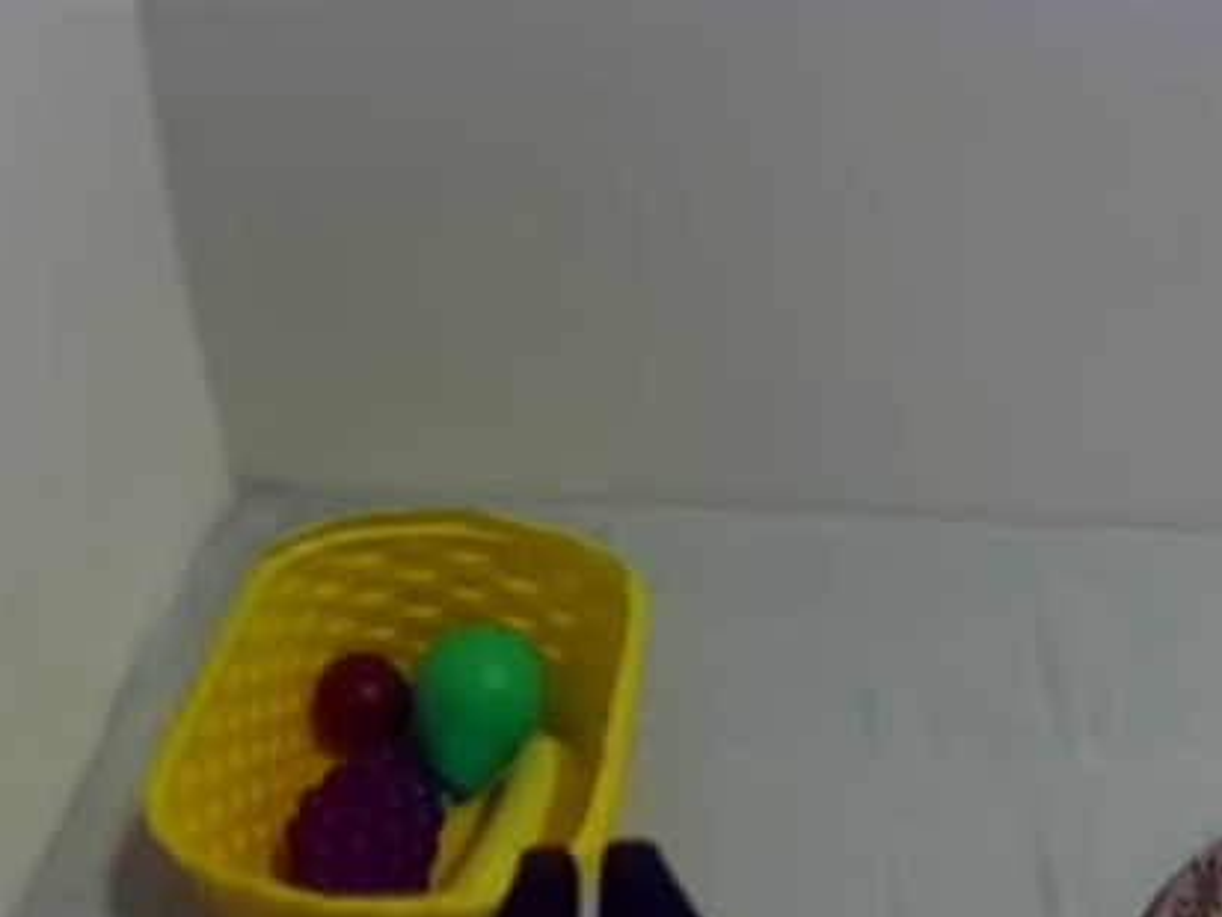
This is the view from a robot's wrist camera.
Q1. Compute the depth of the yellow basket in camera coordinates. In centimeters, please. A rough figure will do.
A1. 48 centimeters.

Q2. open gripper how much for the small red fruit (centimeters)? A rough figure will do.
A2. 5 centimeters.

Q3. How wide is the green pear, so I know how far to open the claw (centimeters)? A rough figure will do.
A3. 7 centimeters.

